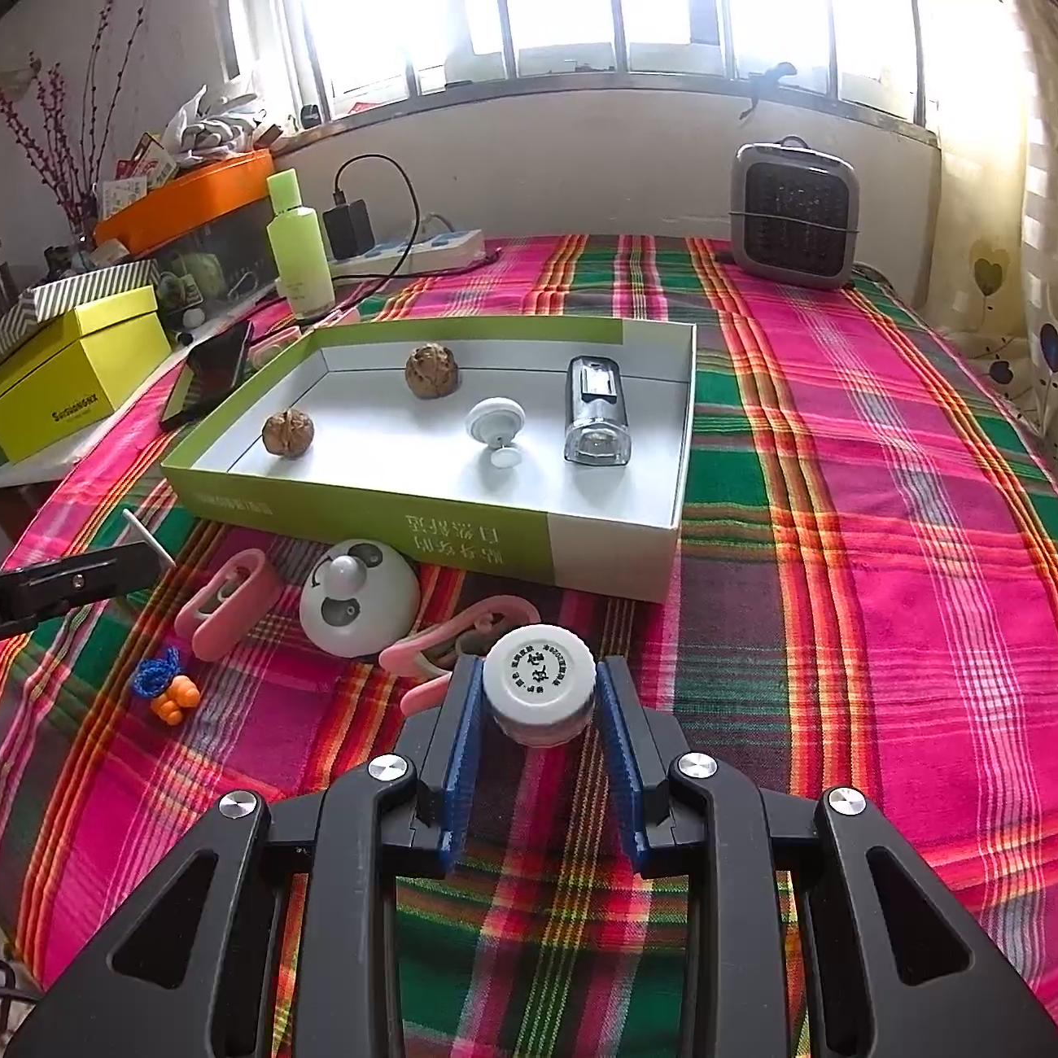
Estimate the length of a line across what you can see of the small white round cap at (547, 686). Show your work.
Real size: about 2.5 cm
Endpoints: (484, 686), (594, 686)
Apparent size = 594 - 484 = 110 px
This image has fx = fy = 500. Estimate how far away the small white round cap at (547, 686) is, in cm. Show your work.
Distance from the camera = focal length * real size / apparent size = 500 * 2.5 / 110 = 11.4 cm
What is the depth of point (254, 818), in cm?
6.2
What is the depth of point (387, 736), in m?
0.141
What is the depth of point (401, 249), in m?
0.465
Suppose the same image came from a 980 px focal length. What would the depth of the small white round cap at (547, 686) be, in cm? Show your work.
Distance from the camera = focal length * real size / apparent size = 980 * 2.5 / 110 = 22.3 cm
